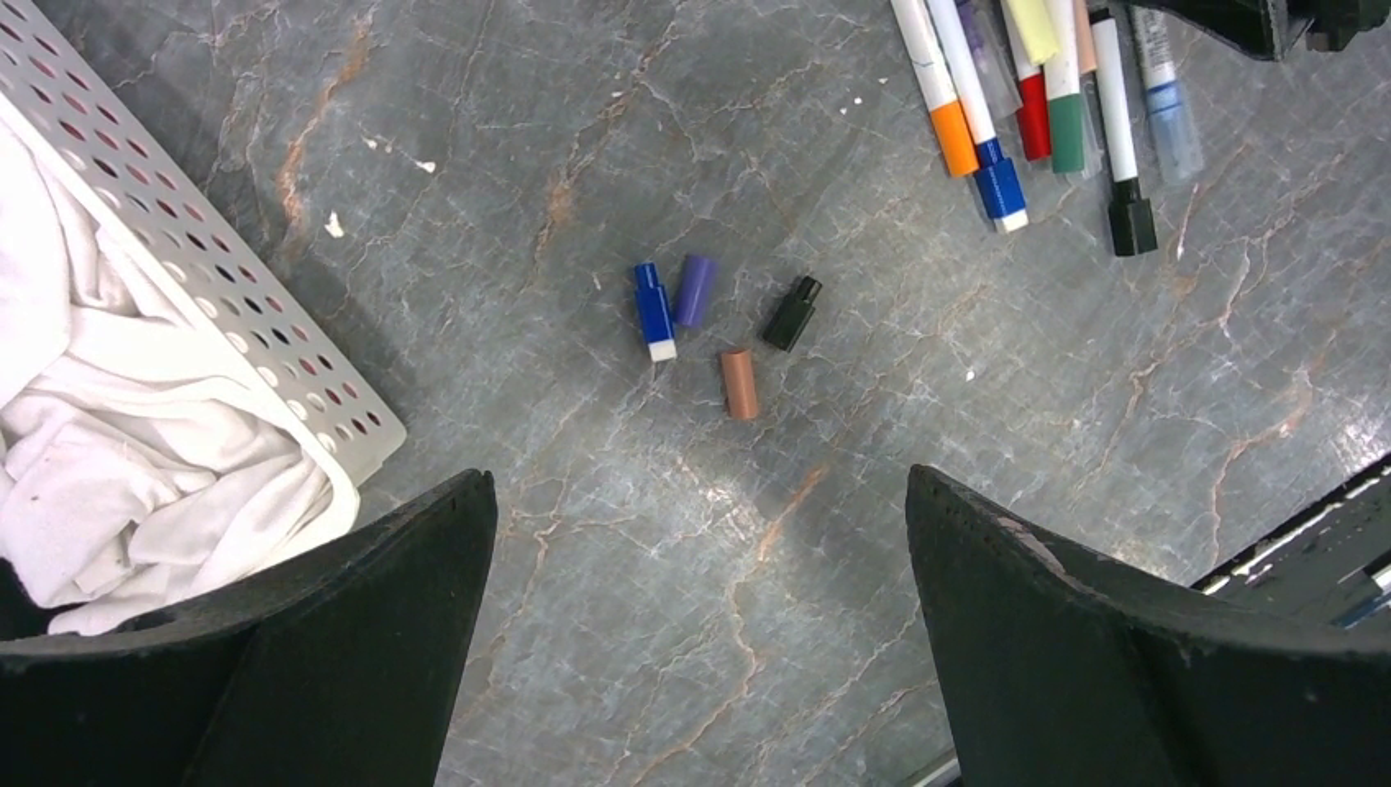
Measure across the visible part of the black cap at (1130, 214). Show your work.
Actual span ≈ 3.2 cm
Endpoints: (1125, 181), (1137, 254)
Span in pixels = sqrt((1137 - 1125)^2 + (254 - 181)^2) = 74 px
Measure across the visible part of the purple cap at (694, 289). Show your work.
Actual span ≈ 2.9 cm
Endpoints: (688, 324), (701, 258)
Span in pixels = sqrt((701 - 688)^2 + (324 - 258)^2) = 67 px
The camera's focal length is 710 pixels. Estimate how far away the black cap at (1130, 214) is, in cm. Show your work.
Depth = focal length * actual span / span in pixels = 710 * 3.2 / 74 = 30.7 cm
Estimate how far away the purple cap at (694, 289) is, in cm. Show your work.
Depth = focal length * actual span / span in pixels = 710 * 2.9 / 67 = 30.7 cm
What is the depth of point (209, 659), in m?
0.063
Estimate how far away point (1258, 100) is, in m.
0.311
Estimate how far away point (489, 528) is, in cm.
14.4
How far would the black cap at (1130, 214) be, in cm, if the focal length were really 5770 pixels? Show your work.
Depth = focal length * actual span / span in pixels = 5770 * 3.2 / 74 = 249.5 cm
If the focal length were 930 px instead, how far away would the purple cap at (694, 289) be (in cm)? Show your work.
Depth = focal length * actual span / span in pixels = 930 * 2.9 / 67 = 40.3 cm
